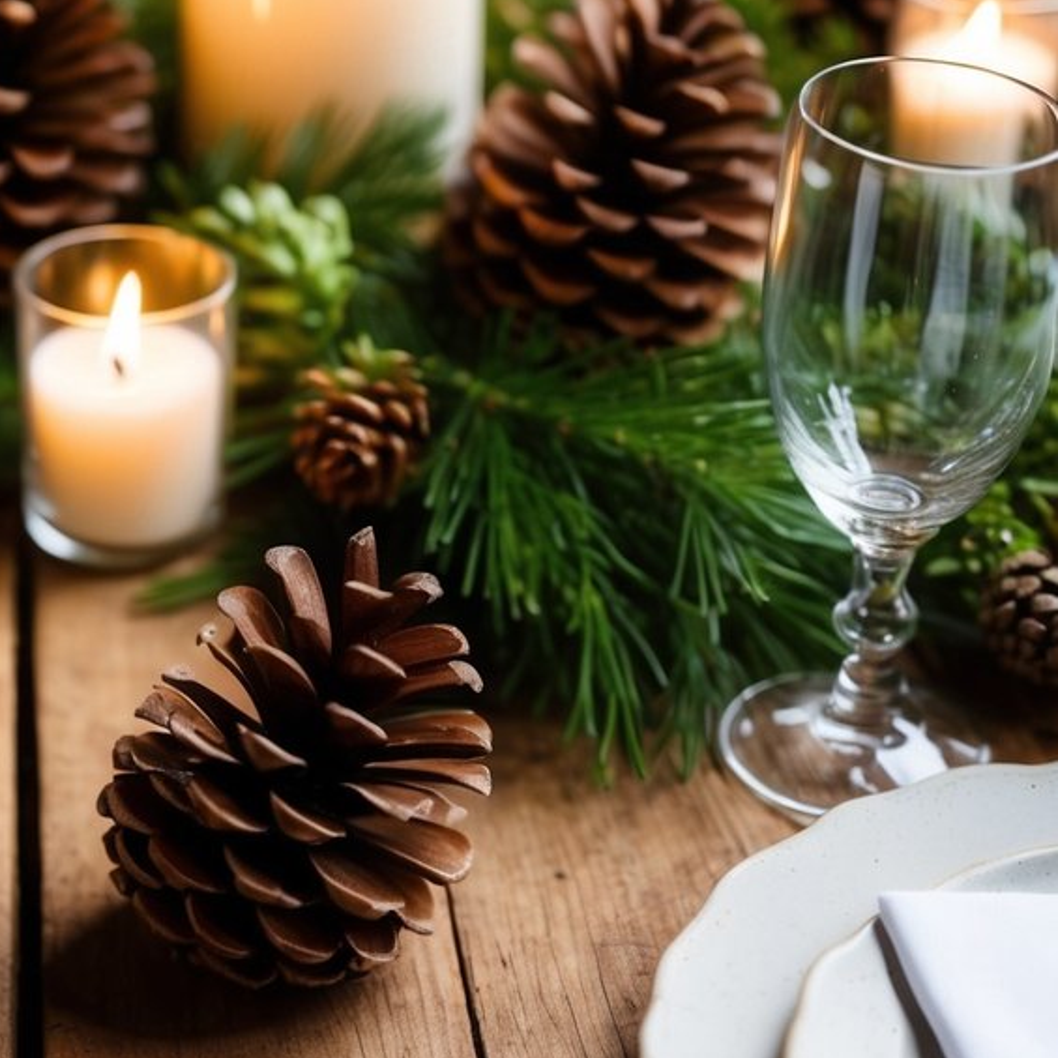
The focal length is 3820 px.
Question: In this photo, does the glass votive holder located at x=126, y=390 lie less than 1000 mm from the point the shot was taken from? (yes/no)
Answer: Yes.

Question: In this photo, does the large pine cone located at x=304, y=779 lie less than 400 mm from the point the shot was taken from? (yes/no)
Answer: No.

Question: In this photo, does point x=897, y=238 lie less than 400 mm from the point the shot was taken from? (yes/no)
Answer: No.

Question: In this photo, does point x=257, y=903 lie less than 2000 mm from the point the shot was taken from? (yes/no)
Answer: Yes.

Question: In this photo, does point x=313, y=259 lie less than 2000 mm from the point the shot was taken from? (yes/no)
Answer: Yes.

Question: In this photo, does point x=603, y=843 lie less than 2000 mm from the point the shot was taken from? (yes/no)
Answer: Yes.

